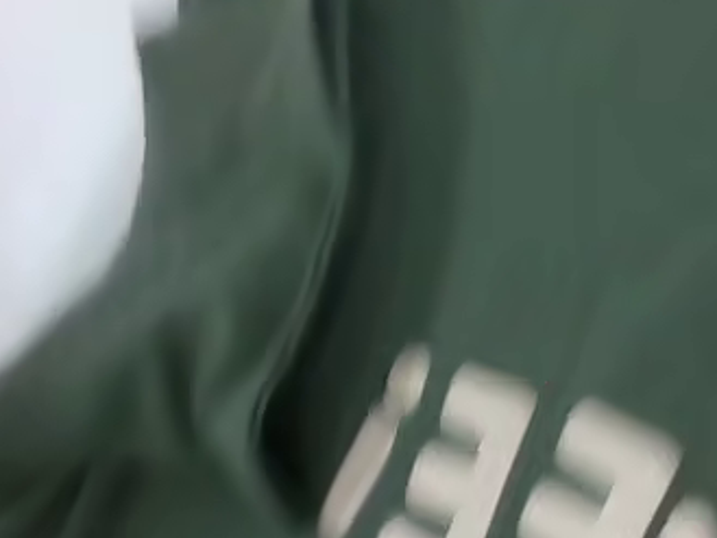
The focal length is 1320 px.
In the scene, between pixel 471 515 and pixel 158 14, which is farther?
pixel 158 14

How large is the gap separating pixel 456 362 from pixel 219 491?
0.091 m

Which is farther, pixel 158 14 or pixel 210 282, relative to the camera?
pixel 158 14

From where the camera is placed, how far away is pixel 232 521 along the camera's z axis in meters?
0.388

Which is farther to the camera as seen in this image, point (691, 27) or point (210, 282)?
point (210, 282)

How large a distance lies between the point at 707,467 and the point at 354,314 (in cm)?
12.3

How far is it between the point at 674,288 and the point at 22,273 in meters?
0.273

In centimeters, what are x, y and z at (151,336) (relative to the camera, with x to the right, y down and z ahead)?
(-5.9, 2.0, 38.8)

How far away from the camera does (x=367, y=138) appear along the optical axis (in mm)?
395

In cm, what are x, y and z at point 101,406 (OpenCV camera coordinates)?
(-7.5, 4.1, 39.8)

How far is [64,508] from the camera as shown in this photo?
1.375ft

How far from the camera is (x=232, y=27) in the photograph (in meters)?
0.435

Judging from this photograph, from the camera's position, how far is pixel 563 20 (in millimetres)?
357

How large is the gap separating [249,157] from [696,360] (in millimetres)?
170

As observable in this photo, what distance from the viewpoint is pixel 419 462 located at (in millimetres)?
348

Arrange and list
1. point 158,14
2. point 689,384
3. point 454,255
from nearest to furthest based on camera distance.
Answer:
1. point 689,384
2. point 454,255
3. point 158,14

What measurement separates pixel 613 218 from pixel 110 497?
18.4 centimetres

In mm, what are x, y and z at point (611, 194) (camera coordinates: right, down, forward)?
(64, -19, 331)

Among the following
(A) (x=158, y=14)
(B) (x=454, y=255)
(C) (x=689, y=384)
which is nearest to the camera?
(C) (x=689, y=384)

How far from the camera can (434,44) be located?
386mm

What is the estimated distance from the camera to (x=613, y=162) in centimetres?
33.3

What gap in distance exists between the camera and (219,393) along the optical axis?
378 millimetres

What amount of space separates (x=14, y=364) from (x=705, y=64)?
228mm
